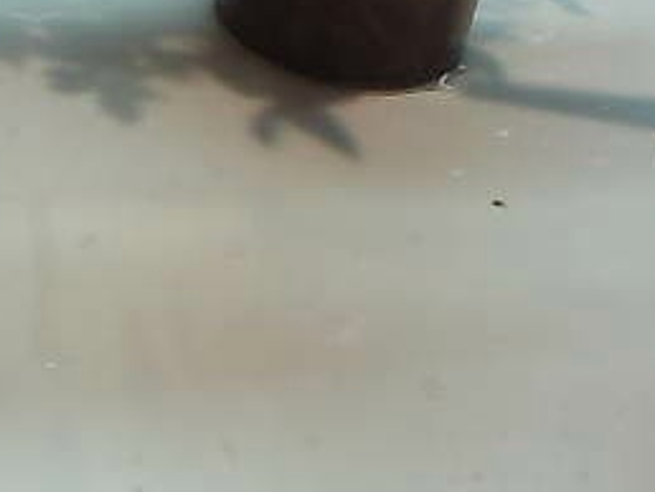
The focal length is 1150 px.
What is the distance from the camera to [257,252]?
0.345m

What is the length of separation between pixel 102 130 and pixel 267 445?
0.138 metres

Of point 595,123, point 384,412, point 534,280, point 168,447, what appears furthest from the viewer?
point 595,123

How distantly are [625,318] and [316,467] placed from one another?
120 millimetres

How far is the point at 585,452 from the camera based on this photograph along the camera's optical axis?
1.019 ft

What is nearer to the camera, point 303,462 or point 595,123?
point 303,462

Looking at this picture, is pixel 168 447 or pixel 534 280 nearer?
pixel 168 447

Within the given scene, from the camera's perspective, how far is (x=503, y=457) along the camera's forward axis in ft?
0.992

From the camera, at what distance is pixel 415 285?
34.8 centimetres

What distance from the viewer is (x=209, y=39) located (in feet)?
1.436

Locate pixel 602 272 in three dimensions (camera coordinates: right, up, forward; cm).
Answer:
(8.5, -0.8, 37.3)

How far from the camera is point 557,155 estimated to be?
422 mm

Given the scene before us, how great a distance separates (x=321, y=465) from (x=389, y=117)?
0.167 meters

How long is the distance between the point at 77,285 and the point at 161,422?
53 mm

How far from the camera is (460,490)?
291 millimetres

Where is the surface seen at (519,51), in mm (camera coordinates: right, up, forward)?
(77, 79, 478)

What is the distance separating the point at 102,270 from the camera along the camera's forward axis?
0.323 meters

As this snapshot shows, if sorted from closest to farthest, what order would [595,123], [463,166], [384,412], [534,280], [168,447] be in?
1. [168,447]
2. [384,412]
3. [534,280]
4. [463,166]
5. [595,123]

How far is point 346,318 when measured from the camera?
330 mm

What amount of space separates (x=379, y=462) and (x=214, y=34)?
0.209 metres

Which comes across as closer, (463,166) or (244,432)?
(244,432)

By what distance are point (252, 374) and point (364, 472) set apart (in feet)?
0.129

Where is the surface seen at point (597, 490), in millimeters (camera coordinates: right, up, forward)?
(66, -60, 301)
